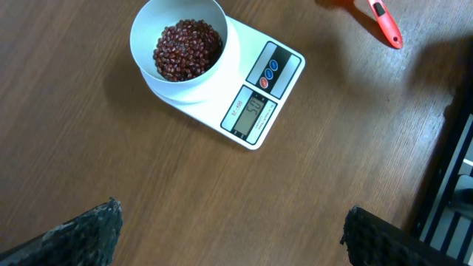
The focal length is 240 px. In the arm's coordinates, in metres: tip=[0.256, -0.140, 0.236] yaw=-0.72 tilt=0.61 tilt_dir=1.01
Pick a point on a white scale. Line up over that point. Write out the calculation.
White scale: at (250, 89)
Going straight down, the gripper lands at: (254, 183)
Error right in the picture ~ -0.006 m
Error up in the picture ~ 0.129 m
Picture right, in the arm's axes = (cos(yaw), sin(yaw)) = (cos(-0.72), sin(-0.72)) = (0.752, -0.659)
Picture up, in the arm's axes = (-sin(yaw), cos(yaw)) = (0.659, 0.752)
Move = error right * picture right + error up * picture up = -0.006 * (0.752, -0.659) + 0.129 * (0.659, 0.752) = (0.080, 0.101) m
Target = tip + move = (0.256, -0.140) + (0.080, 0.101) = (0.336, -0.039) m
Distance to move = sqrt(0.080**2 + 0.101**2) = 0.129 m
Already lined up (within 0.02 m)? 0.129 >= 0.02, so no
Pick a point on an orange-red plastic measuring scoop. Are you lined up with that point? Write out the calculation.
Orange-red plastic measuring scoop: at (385, 19)
Going straight down, the gripper lands at: (254, 183)
Error right in the picture ~ 0.186 m
Error up in the picture ~ 0.232 m
Picture right, in the arm's axes = (cos(yaw), sin(yaw)) = (cos(-0.72), sin(-0.72)) = (0.752, -0.659)
Picture up, in the arm's axes = (-sin(yaw), cos(yaw)) = (0.659, 0.752)
Move = error right * picture right + error up * picture up = 0.186 * (0.752, -0.659) + 0.232 * (0.659, 0.752) = (0.293, 0.052) m
Target = tip + move = (0.256, -0.140) + (0.293, 0.052) = (0.549, -0.088) m
Distance to move = sqrt(0.293**2 + 0.052**2) = 0.298 m
Lined up (within 0.02 m)? 0.298 >= 0.02, so no
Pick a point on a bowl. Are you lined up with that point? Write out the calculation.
Bowl: at (161, 13)
Going straight down, the gripper lands at: (254, 183)
Error right in the picture ~ -0.119 m
Error up in the picture ~ 0.219 m
Picture right, in the arm's axes = (cos(yaw), sin(yaw)) = (cos(-0.72), sin(-0.72)) = (0.752, -0.659)
Picture up, in the arm's axes = (-sin(yaw), cos(yaw)) = (0.659, 0.752)
Move = error right * picture right + error up * picture up = -0.119 * (0.752, -0.659) + 0.219 * (0.659, 0.752) = (0.055, 0.243) m
Target = tip + move = (0.256, -0.140) + (0.055, 0.243) = (0.311, 0.103) m
Distance to move = sqrt(0.055**2 + 0.243**2) = 0.249 m
Lined up (within 0.02 m)? 0.249 >= 0.02, so no
